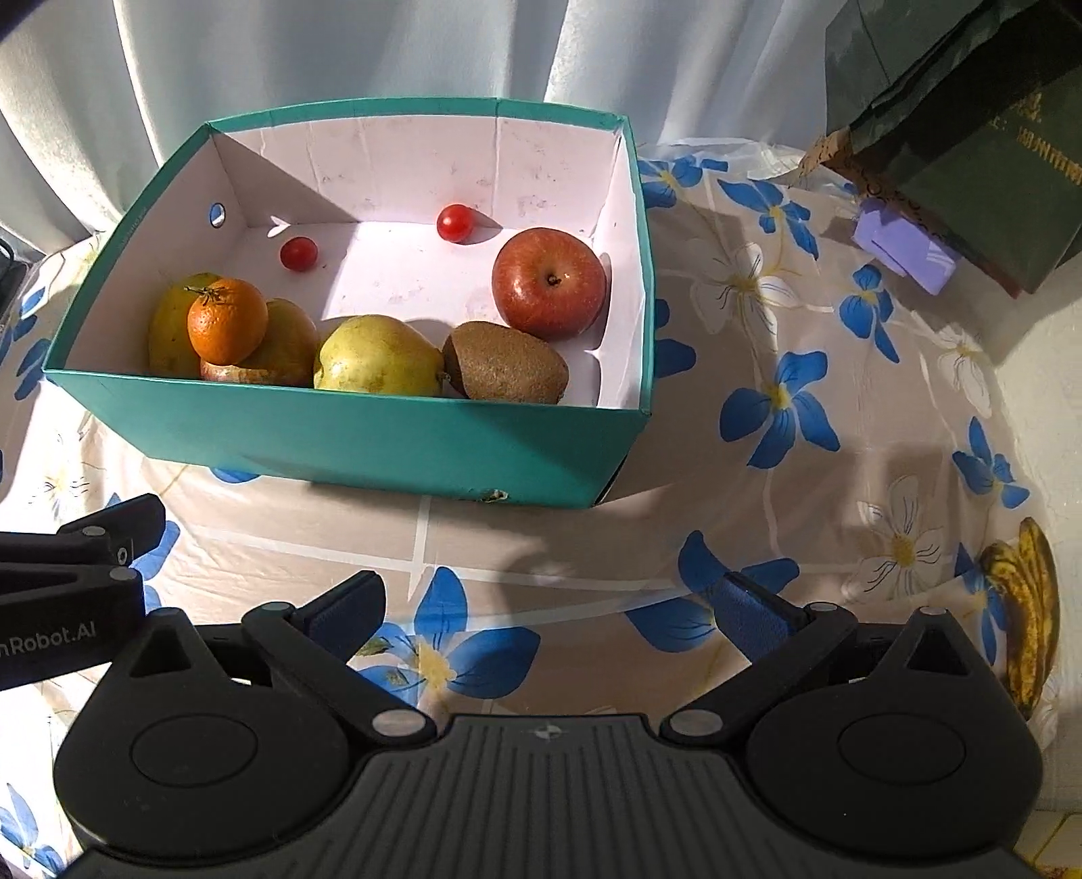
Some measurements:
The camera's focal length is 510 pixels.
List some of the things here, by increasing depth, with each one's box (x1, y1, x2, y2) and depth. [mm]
yellow pear: [314, 315, 444, 396]; 225 mm
yellow pear: [147, 272, 219, 379]; 226 mm
yellow pear: [200, 298, 318, 387]; 227 mm
brown kiwi: [443, 321, 569, 404]; 253 mm
red apple: [492, 227, 607, 341]; 262 mm
purple plastic object: [853, 199, 960, 295]; 275 mm
red cherry tomato: [279, 237, 319, 272]; 294 mm
red cherry tomato: [436, 204, 475, 243]; 313 mm
teal cardboard box: [45, 98, 654, 507]; 320 mm

